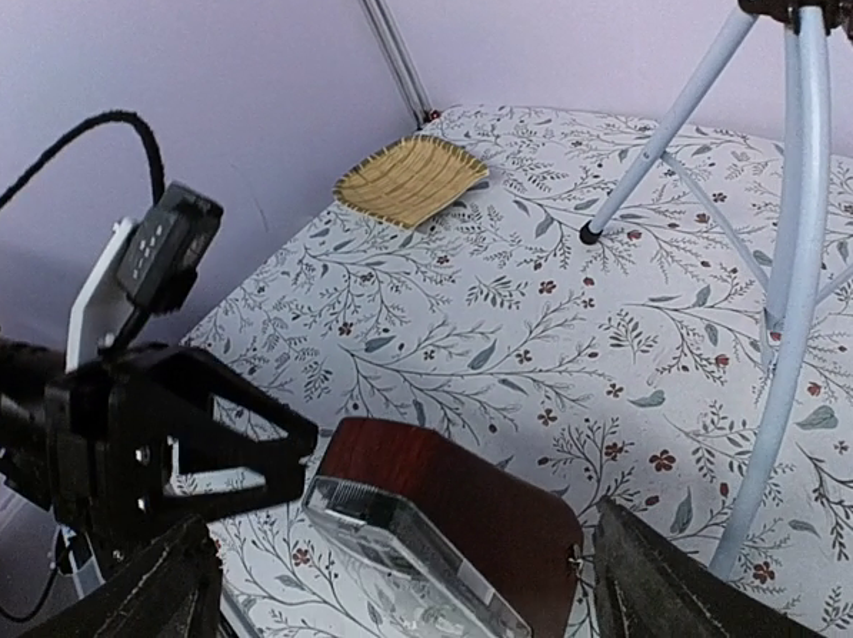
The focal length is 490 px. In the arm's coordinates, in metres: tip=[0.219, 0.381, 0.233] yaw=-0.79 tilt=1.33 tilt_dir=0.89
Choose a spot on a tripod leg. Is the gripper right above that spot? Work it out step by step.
Tripod leg: pixel (740, 23)
Where the gripper would land: below the picture
Error right in the picture ≈ 0.191 m
Error up in the picture ≈ 0.180 m
Picture right, in the arm's axes = (cos(yaw), sin(yaw)) = (cos(-0.79), sin(-0.79)) = (0.704, -0.710)
Picture up, in the arm's axes = (-sin(yaw), cos(yaw)) = (0.710, 0.704)
Move = error right × picture right + error up × picture up = 0.191 × (0.704, -0.710) + 0.180 × (0.710, 0.704) = (0.262, -0.009) m
Target = tip + move = (0.219, 0.381) + (0.262, -0.009) = (0.481, 0.372) m
Length of the move = √(0.262² + (-0.009)²) = 0.262 m
Lined up (within 0.02 m)? 0.262 ≥ 0.02, so no
